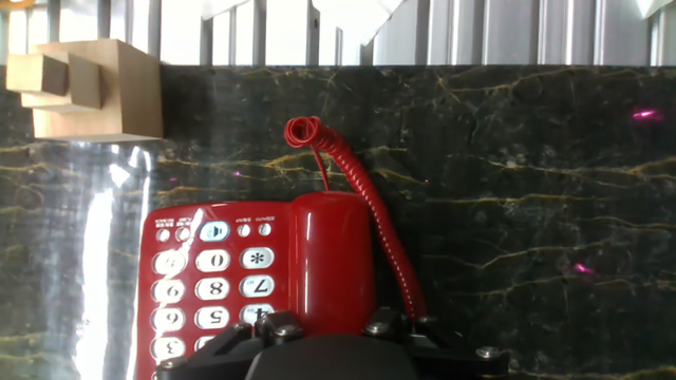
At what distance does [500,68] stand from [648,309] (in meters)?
0.200

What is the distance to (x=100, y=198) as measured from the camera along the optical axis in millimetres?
364

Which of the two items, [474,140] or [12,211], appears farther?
[12,211]

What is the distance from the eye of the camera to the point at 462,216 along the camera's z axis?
1.133ft

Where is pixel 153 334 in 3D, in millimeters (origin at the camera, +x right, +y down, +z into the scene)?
(-125, 99, 320)

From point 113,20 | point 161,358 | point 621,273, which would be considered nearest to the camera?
point 161,358

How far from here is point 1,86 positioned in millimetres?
366

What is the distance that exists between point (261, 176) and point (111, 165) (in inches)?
4.54

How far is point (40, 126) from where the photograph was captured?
30.3 centimetres

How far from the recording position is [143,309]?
0.325 m

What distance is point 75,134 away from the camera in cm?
30.4

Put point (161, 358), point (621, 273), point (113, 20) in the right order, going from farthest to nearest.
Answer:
1. point (113, 20)
2. point (621, 273)
3. point (161, 358)

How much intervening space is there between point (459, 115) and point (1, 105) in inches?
13.71

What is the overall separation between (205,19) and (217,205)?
140 millimetres

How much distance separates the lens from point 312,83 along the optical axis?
1.151ft

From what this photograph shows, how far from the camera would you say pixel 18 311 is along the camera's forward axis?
0.371 m

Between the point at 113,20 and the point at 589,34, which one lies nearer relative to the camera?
the point at 589,34

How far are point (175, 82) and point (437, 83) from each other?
0.637 ft

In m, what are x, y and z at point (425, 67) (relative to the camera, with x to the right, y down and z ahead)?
(0.061, -0.086, 0.345)

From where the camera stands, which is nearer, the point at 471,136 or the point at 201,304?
the point at 201,304

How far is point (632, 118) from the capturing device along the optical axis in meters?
0.335

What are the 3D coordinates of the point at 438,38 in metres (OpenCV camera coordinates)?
(0.070, -0.106, 0.344)

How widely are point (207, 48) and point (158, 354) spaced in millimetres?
219
